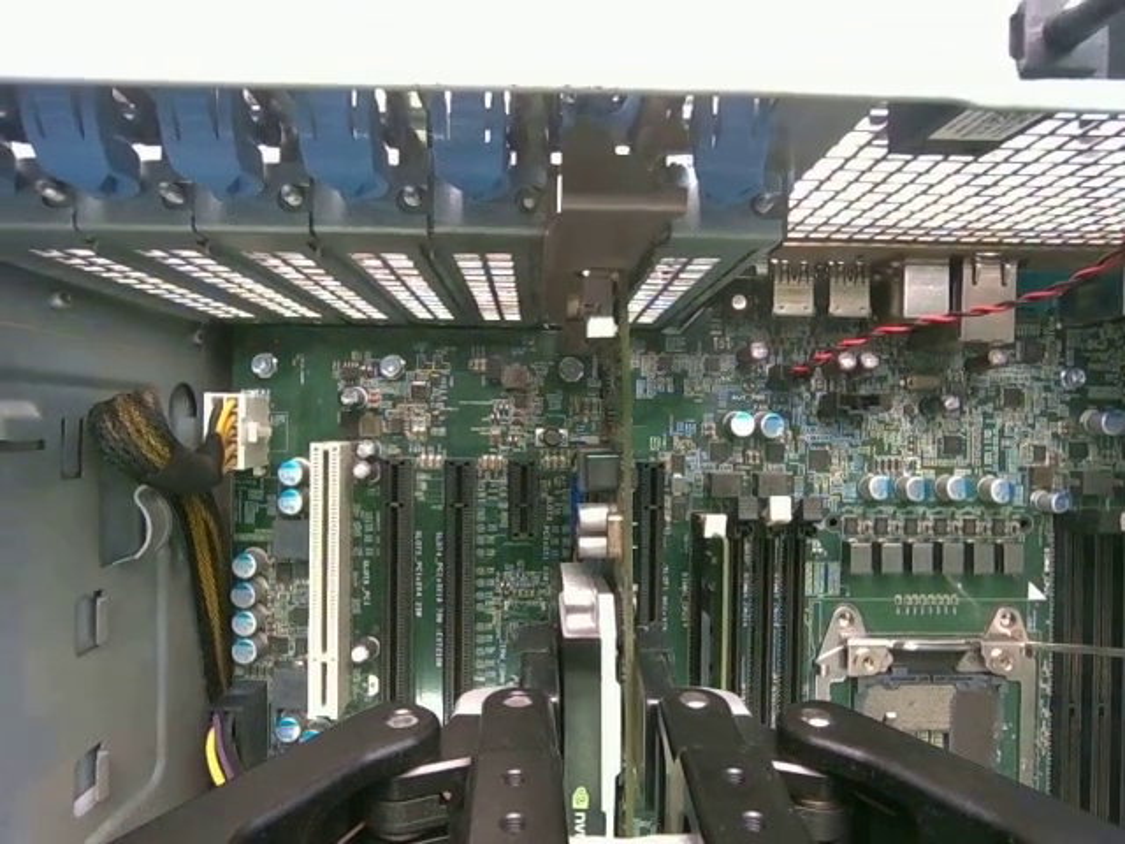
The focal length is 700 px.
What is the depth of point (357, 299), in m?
0.180
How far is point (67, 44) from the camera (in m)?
0.076
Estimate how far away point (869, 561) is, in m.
0.222
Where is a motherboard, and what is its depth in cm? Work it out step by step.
Location: (849, 526)
Edge pixels: (235, 503), (1072, 543)
Span in the image = √((1072 − 235)² + (543 − 503)²) = 838 px
Real span ≈ 27.7 cm
Depth = focal length × real span / span in the image = 700 × 27.7 / 838 = 23.1 cm
